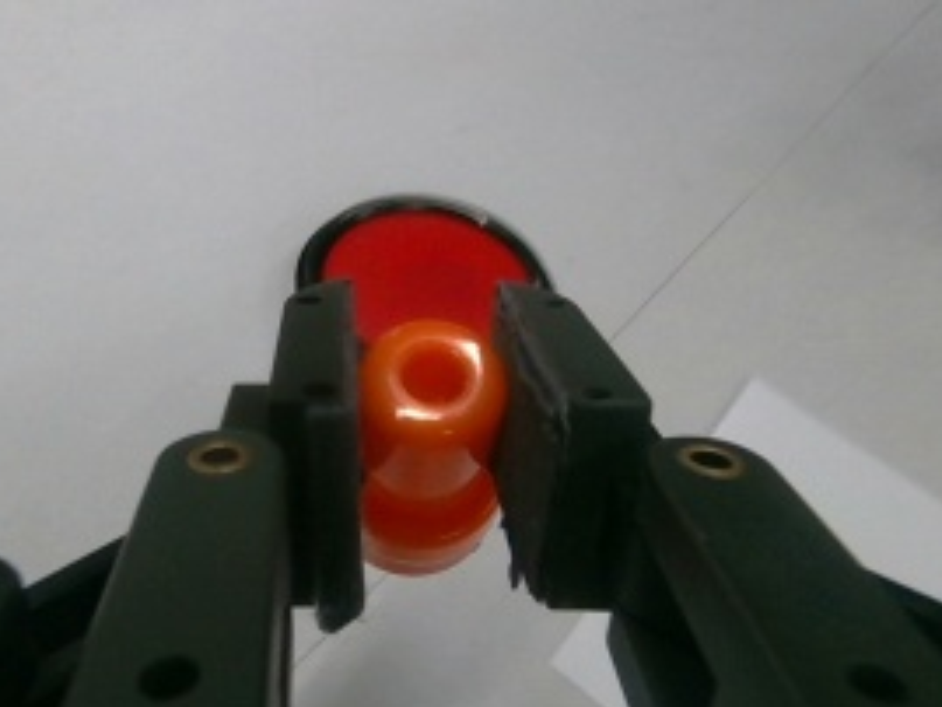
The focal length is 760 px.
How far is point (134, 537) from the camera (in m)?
0.065
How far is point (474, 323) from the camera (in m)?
0.192
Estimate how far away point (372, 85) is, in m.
0.267
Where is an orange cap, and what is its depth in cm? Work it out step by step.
Position in the image: (428, 369)
Opposite edges: (434, 323), (434, 568)
Size in pixels = 568 - 323 = 245 px
Physical size ≈ 3.5 cm
Depth = focal length × physical size / size in pixels = 760 × 3.5 / 245 = 10.9 cm
